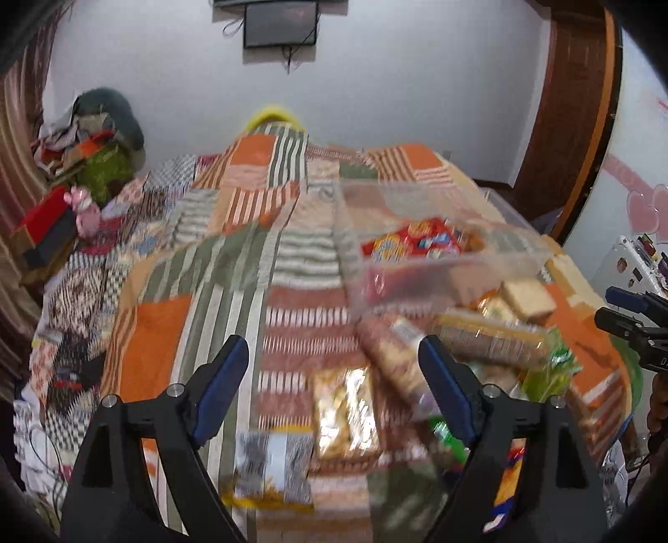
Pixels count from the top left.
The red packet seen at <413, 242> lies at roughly 28.1 centimeters from the camera.
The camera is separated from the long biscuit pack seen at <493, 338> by 18.1 centimeters.
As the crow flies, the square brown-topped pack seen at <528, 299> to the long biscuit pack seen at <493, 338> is 9.9 centimeters.
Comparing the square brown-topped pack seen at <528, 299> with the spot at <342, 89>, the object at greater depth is the spot at <342, 89>.
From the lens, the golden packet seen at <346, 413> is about 16.7 centimeters away.
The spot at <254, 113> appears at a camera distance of 127.3 centimeters.
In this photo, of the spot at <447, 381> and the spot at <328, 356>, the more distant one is the spot at <328, 356>.
